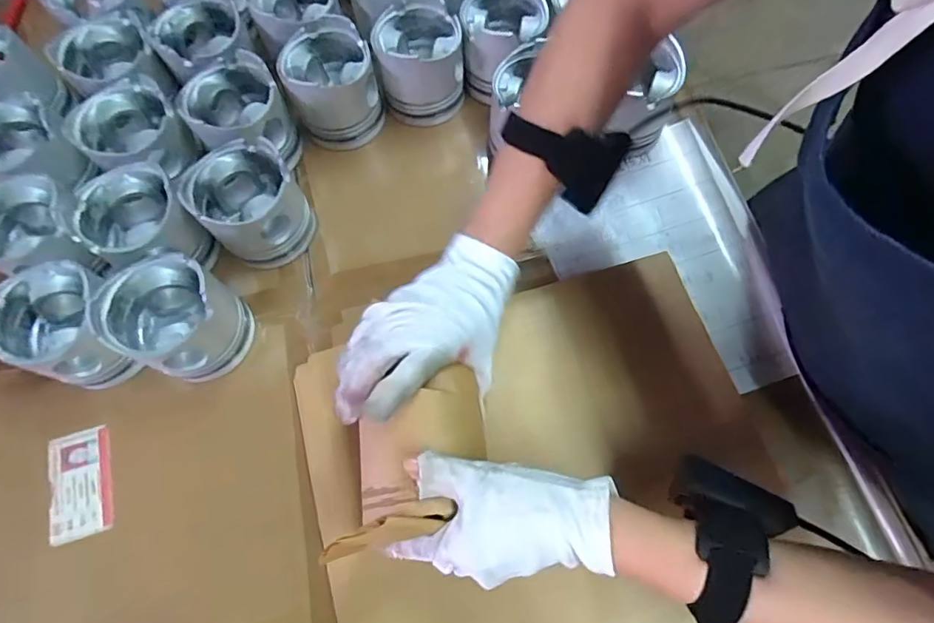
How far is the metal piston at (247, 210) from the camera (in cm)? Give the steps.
Edge pixels: (210, 151), (292, 261)
Actual span ≈ 13.1 cm
Apparent span = √((292 - 210)² + (261 - 151)²) = 137 px
Focal length ≈ 500 px
Depth = focal length × actual span / apparent span = 500 × 13.1 / 137 = 47.8 cm
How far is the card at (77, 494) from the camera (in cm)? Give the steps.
Edge pixels: (77, 431), (80, 540)
Actual span ≈ 9.5 cm
Apparent span = √((80 - 77)² + (540 - 431)²) = 109 px
Depth = focal length × actual span / apparent span = 500 × 9.5 / 109 = 43.6 cm
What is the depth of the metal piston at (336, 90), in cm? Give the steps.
Edge pixels: (307, 23), (359, 147)
Actual span ≈ 14.3 cm
Apparent span = √((359 - 307)² + (147 - 23)²) = 134 px
Depth = focal length × actual span / apparent span = 500 × 14.3 / 134 = 53.4 cm
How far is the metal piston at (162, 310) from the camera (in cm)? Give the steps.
Edge pixels: (104, 283), (244, 358)
Actual span ≈ 14.1 cm
Apparent span = √((244 - 104)² + (358 - 283)²) = 159 px
Depth = focal length × actual span / apparent span = 500 × 14.1 / 159 = 44.3 cm
